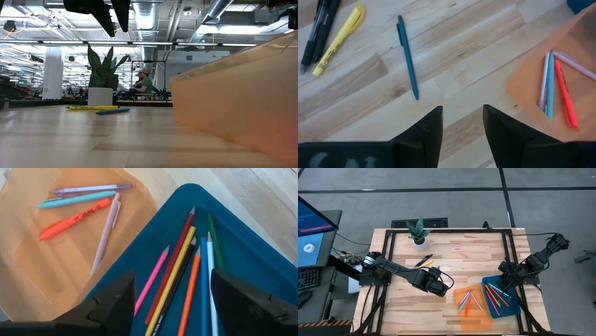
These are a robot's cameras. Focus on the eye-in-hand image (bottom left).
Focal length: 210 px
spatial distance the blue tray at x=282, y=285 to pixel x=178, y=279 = 12.3 centimeters
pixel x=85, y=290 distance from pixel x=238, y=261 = 22.5 centimeters
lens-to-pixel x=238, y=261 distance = 25.8 centimeters
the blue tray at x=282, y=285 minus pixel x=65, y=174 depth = -8.8 centimeters
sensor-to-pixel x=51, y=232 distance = 33.8 centimeters
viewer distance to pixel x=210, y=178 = 26.4 centimeters
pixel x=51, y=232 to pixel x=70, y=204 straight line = 5.5 centimeters
